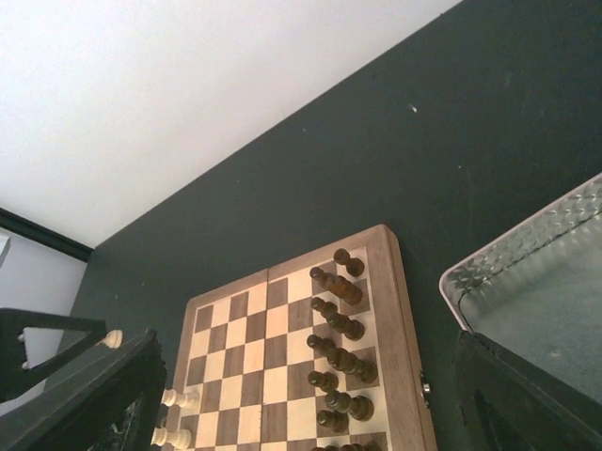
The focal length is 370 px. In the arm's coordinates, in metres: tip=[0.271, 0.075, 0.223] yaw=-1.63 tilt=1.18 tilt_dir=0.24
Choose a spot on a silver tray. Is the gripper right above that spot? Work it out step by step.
Silver tray: pixel (528, 291)
Where the gripper would land: (501, 439)
Gap right in the image ≈ 0.045 m
Gap up in the image ≈ 0.091 m
Image right, in the arm's axes = (cos(yaw), sin(yaw)) = (cos(-1.63), sin(-1.63)) = (-0.059, -0.998)
Image up, in the arm's axes = (-sin(yaw), cos(yaw)) = (0.998, -0.059)
Move = gap right · image right + gap up · image up = 0.045 · (-0.059, -0.998) + 0.091 · (0.998, -0.059) = (0.088, -0.050) m
Target = tip + move = (0.271, 0.075) + (0.088, -0.050) = (0.359, 0.025) m
Length of the move = √(0.088² + (-0.050)²) = 0.101 m
Lined up (within 0.02 m)? 0.101 ≥ 0.02, so no
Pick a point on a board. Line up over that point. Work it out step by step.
Board: pixel (245, 357)
Where the gripper would land: (501, 439)
Gap right in the image ≈ -0.214 m
Gap up in the image ≈ 0.084 m
Image right, in the arm's axes = (cos(yaw), sin(yaw)) = (cos(-1.63), sin(-1.63)) = (-0.059, -0.998)
Image up, in the arm's axes = (-sin(yaw), cos(yaw)) = (0.998, -0.059)
Move = gap right · image right + gap up · image up = -0.214 · (-0.059, -0.998) + 0.084 · (0.998, -0.059) = (0.096, 0.209) m
Target = tip + move = (0.271, 0.075) + (0.096, 0.209) = (0.367, 0.284) m
Length of the move = √(0.096² + 0.209²) = 0.230 m
Lined up before moving (within 0.02 m)? 0.230 ≥ 0.02, so no
